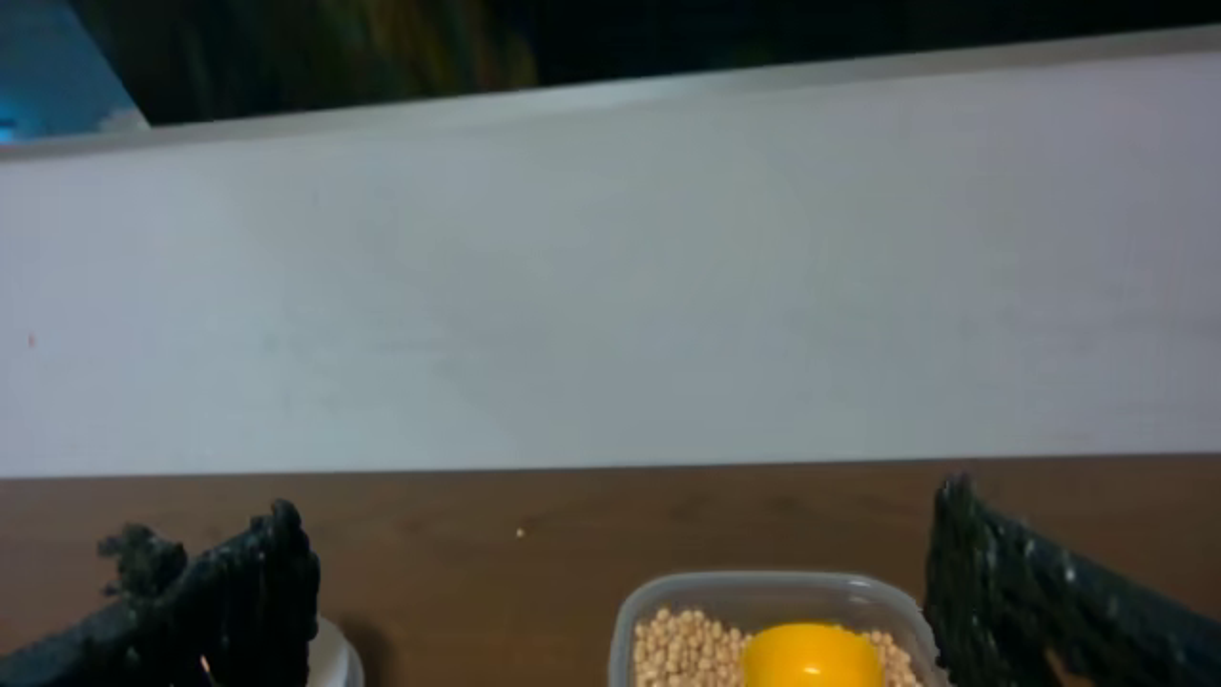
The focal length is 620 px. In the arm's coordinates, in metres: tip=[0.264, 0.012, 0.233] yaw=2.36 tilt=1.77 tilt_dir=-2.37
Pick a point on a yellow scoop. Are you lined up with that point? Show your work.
Yellow scoop: at (804, 655)
Spot straight below the gripper: below the image
Offset right in the image ~ 0.083 m
Offset up in the image ~ 0.183 m
Image right, in the arm's axes = (cos(yaw), sin(yaw)) = (cos(2.36), sin(2.36)) = (-0.710, 0.704)
Image up, in the arm's axes = (-sin(yaw), cos(yaw)) = (-0.704, -0.710)
Move = offset right * image right + offset up * image up = 0.083 * (-0.710, 0.704) + 0.183 * (-0.704, -0.710) = (-0.188, -0.071) m
Target = tip + move = (0.264, 0.012) + (-0.188, -0.071) = (0.076, -0.059) m
Length of the move = sqrt((-0.188)**2 + (-0.071)**2) = 0.201 m
Lined up (within 0.02 m)? 0.201 >= 0.02, so no
